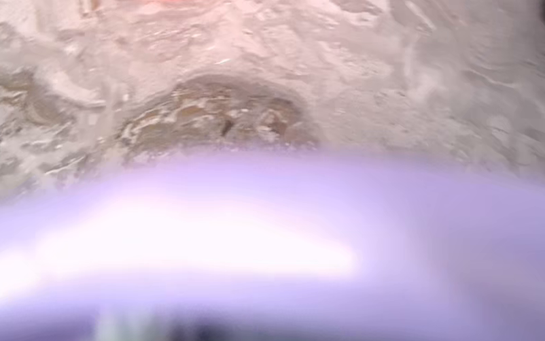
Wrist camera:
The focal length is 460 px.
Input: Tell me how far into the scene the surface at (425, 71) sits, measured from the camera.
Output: 24.8 cm.
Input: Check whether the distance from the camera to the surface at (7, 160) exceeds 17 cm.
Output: Yep.
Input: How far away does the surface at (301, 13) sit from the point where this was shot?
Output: 27.1 cm.
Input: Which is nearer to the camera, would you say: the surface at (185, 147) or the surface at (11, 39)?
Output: The surface at (185, 147).
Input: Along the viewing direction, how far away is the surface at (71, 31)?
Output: 30.4 cm.
